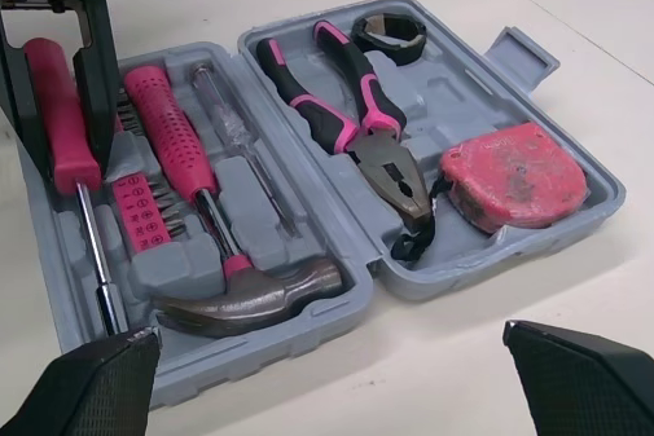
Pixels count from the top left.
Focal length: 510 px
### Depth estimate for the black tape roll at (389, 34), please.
around 32.7 cm

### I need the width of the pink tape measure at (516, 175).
around 6.1 cm

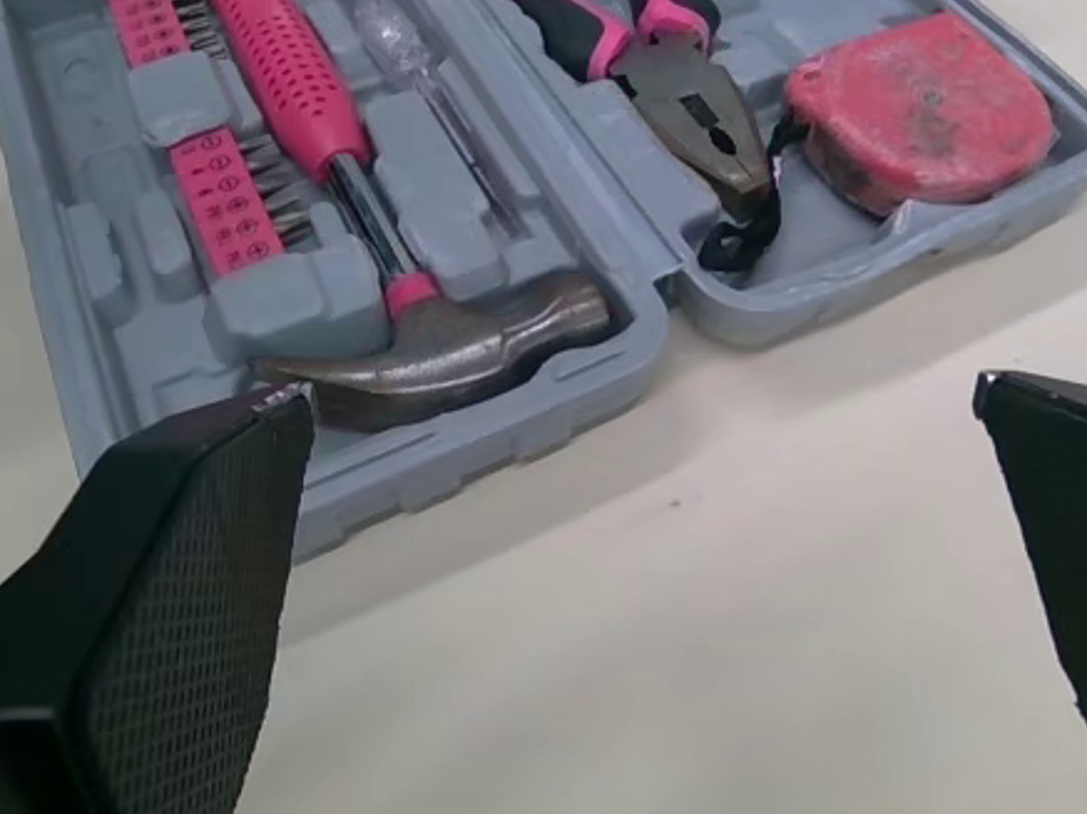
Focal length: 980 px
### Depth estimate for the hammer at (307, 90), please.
around 25.2 cm

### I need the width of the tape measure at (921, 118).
around 5.9 cm

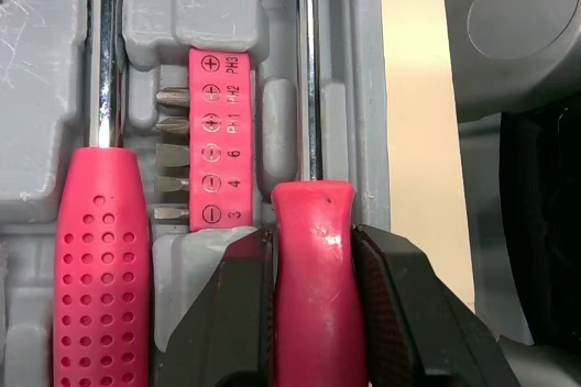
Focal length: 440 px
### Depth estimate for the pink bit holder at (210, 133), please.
around 11.4 cm

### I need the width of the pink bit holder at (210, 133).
around 1.7 cm

